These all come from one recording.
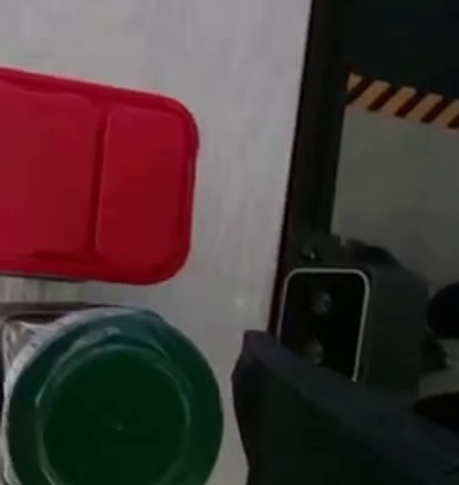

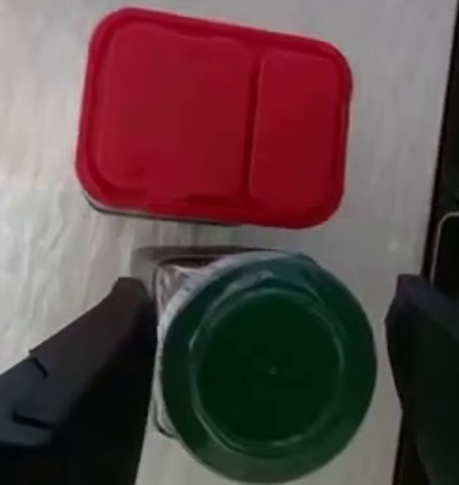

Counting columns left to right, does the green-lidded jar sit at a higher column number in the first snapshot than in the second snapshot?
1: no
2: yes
1
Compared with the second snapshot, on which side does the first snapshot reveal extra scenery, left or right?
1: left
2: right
2
